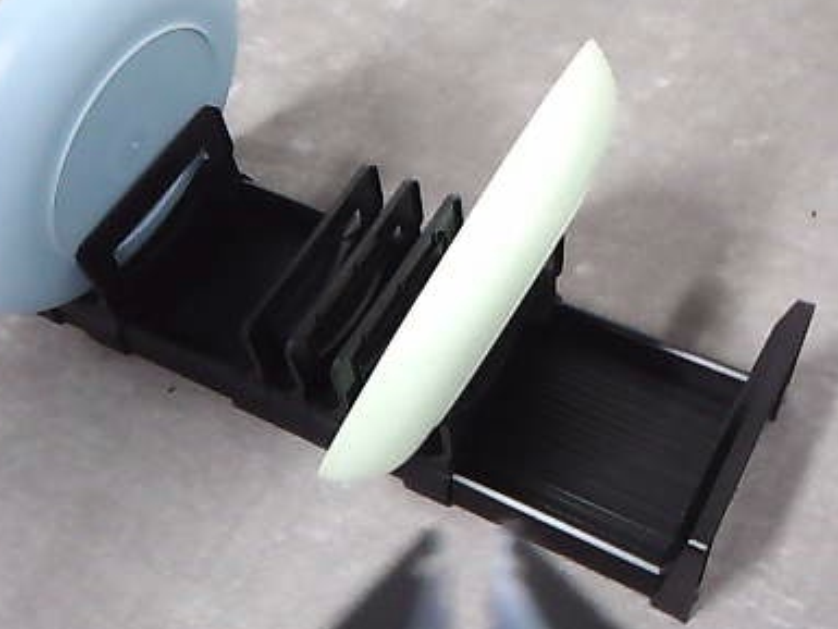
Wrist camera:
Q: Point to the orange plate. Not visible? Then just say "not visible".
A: not visible
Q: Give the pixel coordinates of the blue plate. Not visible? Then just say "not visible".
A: 66,105
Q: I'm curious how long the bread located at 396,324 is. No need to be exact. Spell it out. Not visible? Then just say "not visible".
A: not visible
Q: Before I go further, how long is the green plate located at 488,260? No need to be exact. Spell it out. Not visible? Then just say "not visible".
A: Seventeen centimetres.
